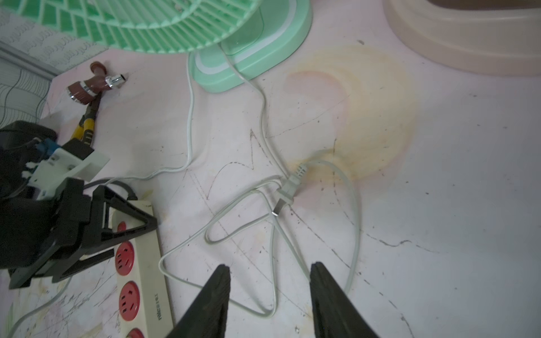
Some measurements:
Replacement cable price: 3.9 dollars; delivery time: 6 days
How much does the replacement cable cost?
3.9 dollars

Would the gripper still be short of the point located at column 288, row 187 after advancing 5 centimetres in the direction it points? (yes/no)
yes

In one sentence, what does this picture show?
It shows a robot gripper near a power strip on a worn, pale surface, with a looped cable and part of a green slatted object nearby.

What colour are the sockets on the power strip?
Red

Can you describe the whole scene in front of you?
I'm looking down at a pale, marked surface with a light-coloured cable lying in loops across the middle. A green slatted object on a green base is at the top, and a power strip with red sockets is at the lower left. Black gripper parts show at the left and along the bottom edge.

